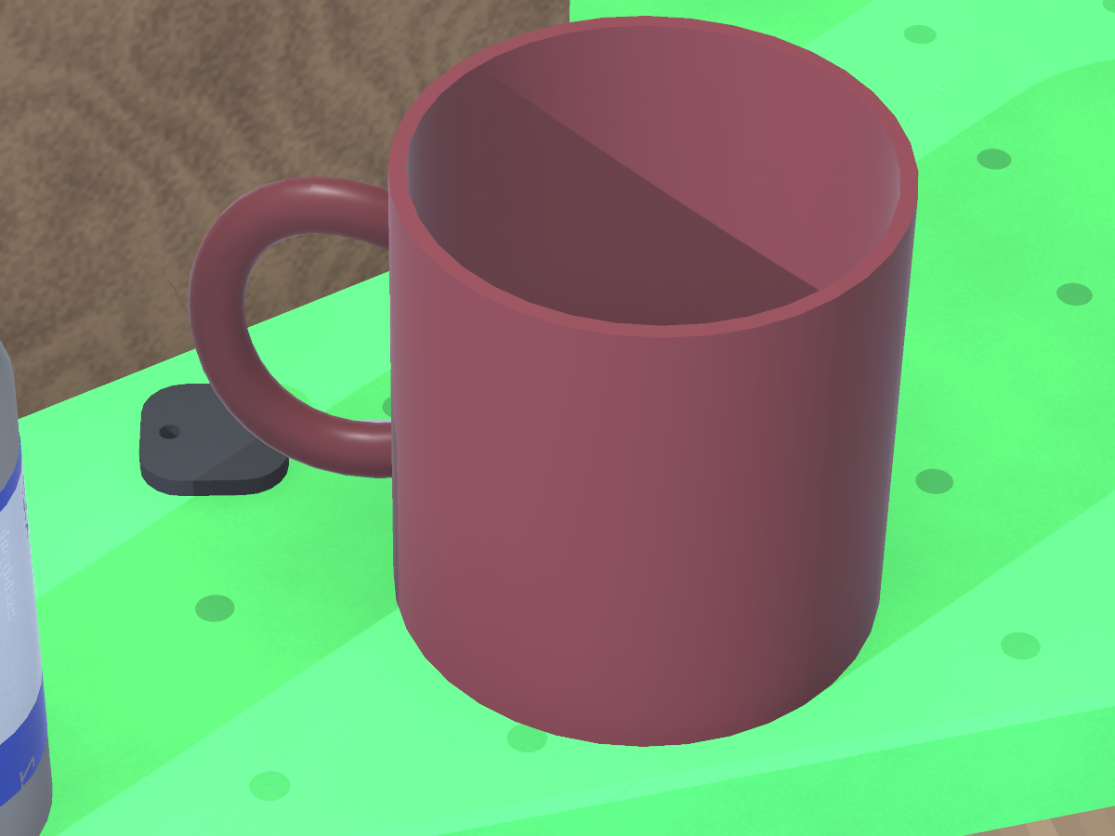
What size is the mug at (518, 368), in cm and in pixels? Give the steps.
Real size ~ 12.3 cm
Opposite edges: (193, 338), (898, 405)
Apparent size = sqrt((898 - 193)**2 + (405 - 338)**2) = 708 px
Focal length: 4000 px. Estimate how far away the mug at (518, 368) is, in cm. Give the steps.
Depth = focal length * real size / apparent size = 4000 * 12.3 / 708 = 69.5 cm
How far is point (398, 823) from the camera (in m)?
0.674
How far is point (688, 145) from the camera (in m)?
0.709
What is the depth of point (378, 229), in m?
0.674
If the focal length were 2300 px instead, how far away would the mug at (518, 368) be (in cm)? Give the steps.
Depth = focal length * real size / apparent size = 2300 * 12.3 / 708 = 40.0 cm
